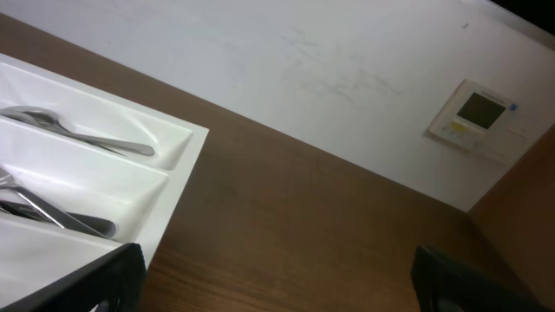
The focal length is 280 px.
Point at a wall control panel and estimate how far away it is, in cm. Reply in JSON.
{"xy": [481, 117], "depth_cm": 58.8}
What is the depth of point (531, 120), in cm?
58.5
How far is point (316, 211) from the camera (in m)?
0.43
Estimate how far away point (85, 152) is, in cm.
28.1
